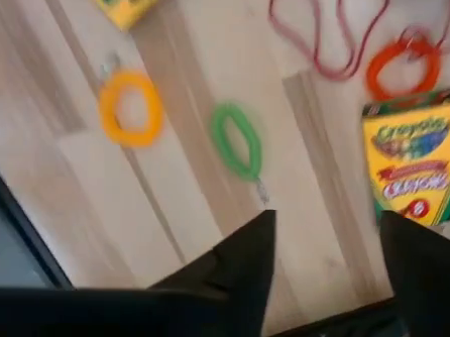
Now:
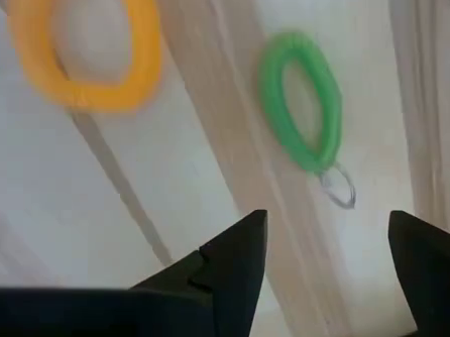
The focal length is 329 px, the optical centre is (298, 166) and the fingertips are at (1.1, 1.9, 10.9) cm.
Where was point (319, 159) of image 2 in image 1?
[248, 174]
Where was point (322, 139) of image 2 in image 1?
[250, 161]
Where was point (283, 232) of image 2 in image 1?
[236, 220]
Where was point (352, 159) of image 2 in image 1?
[273, 174]
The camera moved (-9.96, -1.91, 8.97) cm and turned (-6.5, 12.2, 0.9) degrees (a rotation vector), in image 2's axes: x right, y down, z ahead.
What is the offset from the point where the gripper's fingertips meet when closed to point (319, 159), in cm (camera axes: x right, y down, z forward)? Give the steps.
In image 1: (248, 174)
Lens distortion: small
Without the rotation = (248, 174) rotated by (6.5, -12.2, -0.9) degrees = (172, 137)
Shift in x = 172 - 319 = -147 px
Pixels from centre = 172 - 298 = -126 px
Depth = (focal length * move right - pixels from centre * move ahead) / shift = (329 * (-9.96) - (-126) * 8.97) / (-147) = (-3276.84 - (-1130.22)) / (-147) = -2146.62 / (-147) = 14.6 cm
Right of the camera = (x - centre x) * depth / focal length = (319 - 298) * 14.6 / 329 = 0.9 cm
Down from the camera = (y - centre y) * depth / focal length = (159 - 166) * 14.6 / 329 = -0.3 cm
Offset = (right, down, depth) - fingertips = (0.9, -0.3, 14.6) - (1.1, 1.9, 10.9) = (-0.2, -2.2, 3.7) cm
Is that point where the fingertips would close? no
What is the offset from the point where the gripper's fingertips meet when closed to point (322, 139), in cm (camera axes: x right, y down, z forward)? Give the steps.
In image 1: (250, 161)
Lens distortion: small
Without the rotation = (250, 161) rotated by (6.5, -12.2, -0.9) degrees = (174, 123)
Shift in x = 174 - 322 = -148 px
Pixels from centre = 174 - 298 = -124 px
Depth = (focal length * move right - pixels from centre * move ahead) / shift = (329 * (-9.96) - (-124) * 8.97) / (-148) = (-3276.84 - (-1112.28)) / (-148) = -2164.56 / (-148) = 14.6 cm
Right of the camera = (x - centre x) * depth / focal length = (322 - 298) * 14.6 / 329 = 1.1 cm
Down from the camera = (y - centre y) * depth / focal length = (139 - 166) * 14.6 / 329 = -1.2 cm
Offset = (right, down, depth) - fingertips = (1.1, -1.2, 14.6) - (1.1, 1.9, 10.9) = (0.0, -3.1, 3.7) cm
Is that point where the fingertips would close? no
